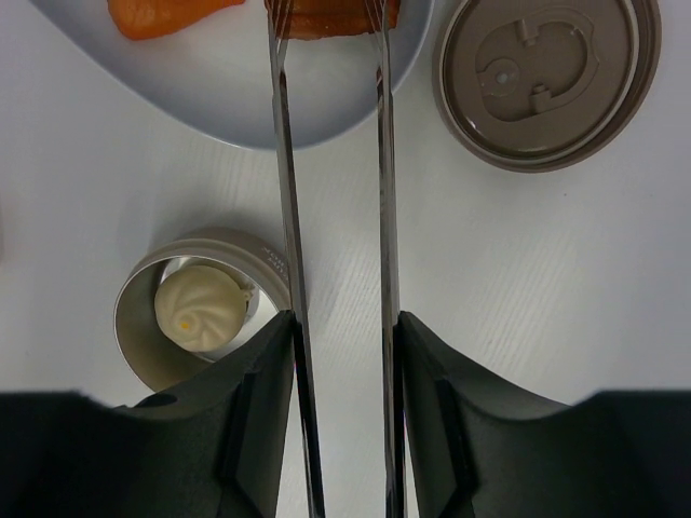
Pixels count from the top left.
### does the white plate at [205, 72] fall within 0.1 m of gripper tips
Nope.

